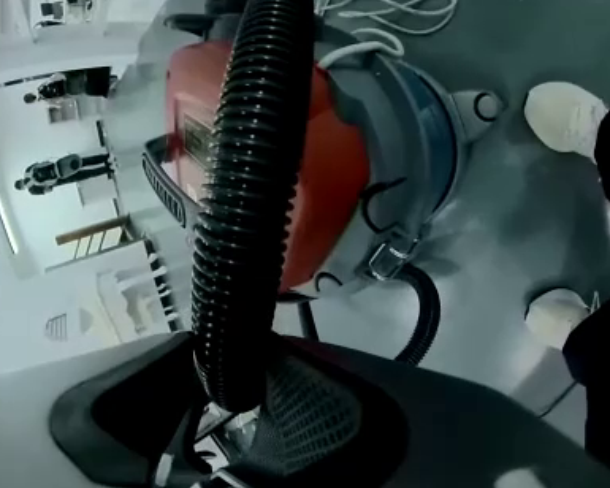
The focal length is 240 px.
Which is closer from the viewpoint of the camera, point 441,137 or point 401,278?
point 441,137

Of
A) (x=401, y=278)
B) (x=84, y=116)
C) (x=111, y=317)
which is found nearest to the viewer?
(x=401, y=278)

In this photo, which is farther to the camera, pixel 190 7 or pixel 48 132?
pixel 48 132

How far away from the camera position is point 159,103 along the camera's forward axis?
1.11 metres

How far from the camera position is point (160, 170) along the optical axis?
0.531 feet

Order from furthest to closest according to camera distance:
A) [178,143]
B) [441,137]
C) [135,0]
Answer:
[135,0] > [441,137] > [178,143]

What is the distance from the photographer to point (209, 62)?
0.13 m

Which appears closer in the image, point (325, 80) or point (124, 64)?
point (325, 80)

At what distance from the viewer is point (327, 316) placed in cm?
78.1

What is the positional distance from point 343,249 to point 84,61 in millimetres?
1845

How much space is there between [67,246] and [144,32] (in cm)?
363.4

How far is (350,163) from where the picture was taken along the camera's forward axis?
15.4cm

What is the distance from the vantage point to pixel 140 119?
56.42 inches

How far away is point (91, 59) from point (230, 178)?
182.3 centimetres

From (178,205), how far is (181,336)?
0.342 feet

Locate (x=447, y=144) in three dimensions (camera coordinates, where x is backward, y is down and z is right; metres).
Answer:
(-0.324, -0.133, 0.211)

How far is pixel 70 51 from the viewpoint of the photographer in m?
0.68

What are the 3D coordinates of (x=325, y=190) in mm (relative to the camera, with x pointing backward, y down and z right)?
(-149, -32, 13)

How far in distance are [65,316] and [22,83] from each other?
440.7cm

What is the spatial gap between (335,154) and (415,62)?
407mm

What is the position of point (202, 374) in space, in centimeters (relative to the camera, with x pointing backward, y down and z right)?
(-9.0, 5.7, -4.0)

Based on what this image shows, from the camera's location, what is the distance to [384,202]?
0.18 metres

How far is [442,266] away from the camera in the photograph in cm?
49.8
